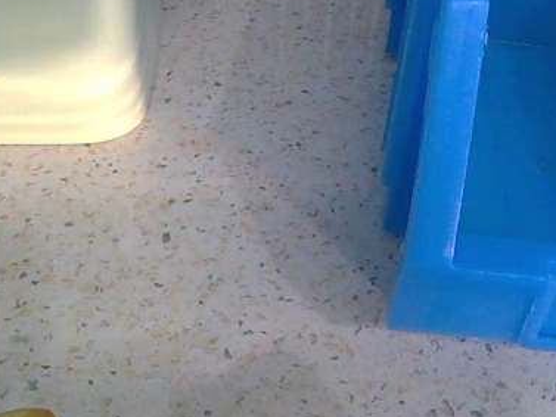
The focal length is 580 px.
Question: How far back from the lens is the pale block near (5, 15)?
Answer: 22.0cm

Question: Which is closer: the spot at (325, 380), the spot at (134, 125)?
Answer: the spot at (325, 380)

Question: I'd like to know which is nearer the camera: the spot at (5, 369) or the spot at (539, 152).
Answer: the spot at (5, 369)

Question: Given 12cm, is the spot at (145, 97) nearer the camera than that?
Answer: nope

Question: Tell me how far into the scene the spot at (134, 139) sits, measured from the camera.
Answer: 26.7cm

